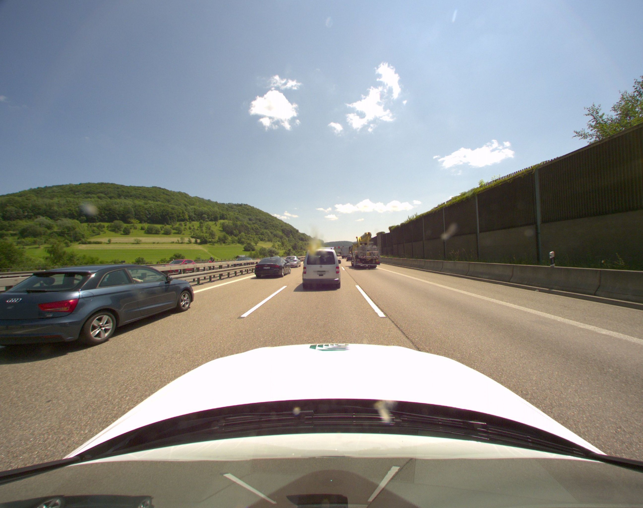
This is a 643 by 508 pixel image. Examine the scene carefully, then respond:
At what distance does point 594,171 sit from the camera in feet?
30.4

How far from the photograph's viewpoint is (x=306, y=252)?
10.6 m

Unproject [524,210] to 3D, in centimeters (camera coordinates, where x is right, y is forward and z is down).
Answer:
(1048, 1273, -217)

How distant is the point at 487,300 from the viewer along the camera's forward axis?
7.68 metres

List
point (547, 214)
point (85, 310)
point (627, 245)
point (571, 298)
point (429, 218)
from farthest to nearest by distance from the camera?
point (429, 218)
point (547, 214)
point (627, 245)
point (571, 298)
point (85, 310)

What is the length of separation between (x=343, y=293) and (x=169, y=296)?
18.9 ft

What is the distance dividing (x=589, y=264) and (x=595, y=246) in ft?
6.41

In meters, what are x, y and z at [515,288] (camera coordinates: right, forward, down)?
(7.92, 10.07, 1.47)

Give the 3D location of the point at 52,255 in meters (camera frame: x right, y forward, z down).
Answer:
(-63.08, 55.56, 0.64)

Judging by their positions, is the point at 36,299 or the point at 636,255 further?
the point at 636,255

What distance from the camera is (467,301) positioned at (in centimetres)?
740

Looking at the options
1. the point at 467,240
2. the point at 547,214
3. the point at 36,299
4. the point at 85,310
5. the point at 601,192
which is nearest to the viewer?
the point at 36,299

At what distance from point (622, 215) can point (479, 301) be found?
6371 millimetres

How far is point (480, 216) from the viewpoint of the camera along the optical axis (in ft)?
54.1

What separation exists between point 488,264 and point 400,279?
4604 millimetres

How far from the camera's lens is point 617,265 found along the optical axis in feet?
23.9

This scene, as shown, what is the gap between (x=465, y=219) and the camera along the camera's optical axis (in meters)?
18.5

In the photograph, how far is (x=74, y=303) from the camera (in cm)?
392

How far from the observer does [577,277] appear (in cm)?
818

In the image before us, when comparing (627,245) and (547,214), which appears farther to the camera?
(547,214)

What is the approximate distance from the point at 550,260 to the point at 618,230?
225 centimetres

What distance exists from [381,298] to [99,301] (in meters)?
7.17

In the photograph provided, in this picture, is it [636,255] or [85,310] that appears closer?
[85,310]
